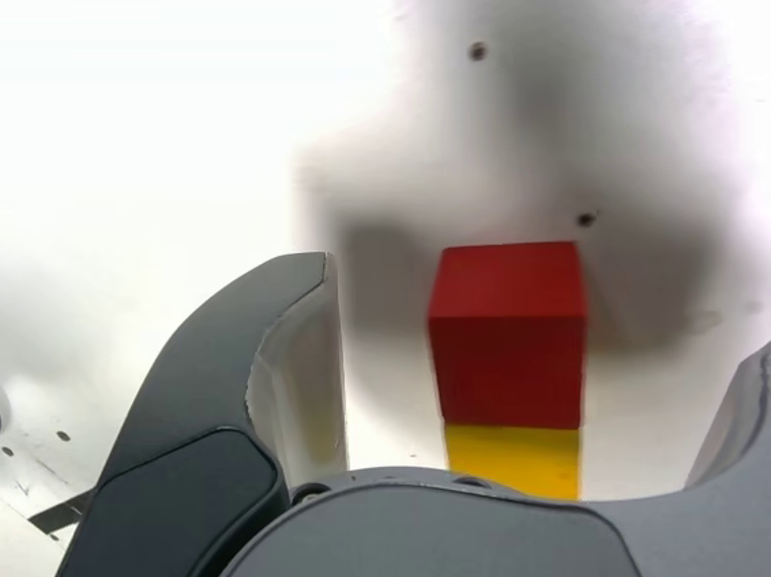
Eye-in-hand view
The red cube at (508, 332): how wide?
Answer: The physical width of the red cube at (508, 332) comes out to 4.0 cm.
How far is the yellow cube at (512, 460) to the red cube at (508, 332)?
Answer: As the crow flies, the yellow cube at (512, 460) to the red cube at (508, 332) is 4.8 cm.
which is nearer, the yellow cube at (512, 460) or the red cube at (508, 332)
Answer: Weighing the yellow cube at (512, 460) against the red cube at (508, 332) for camera distance, the nearer is the red cube.
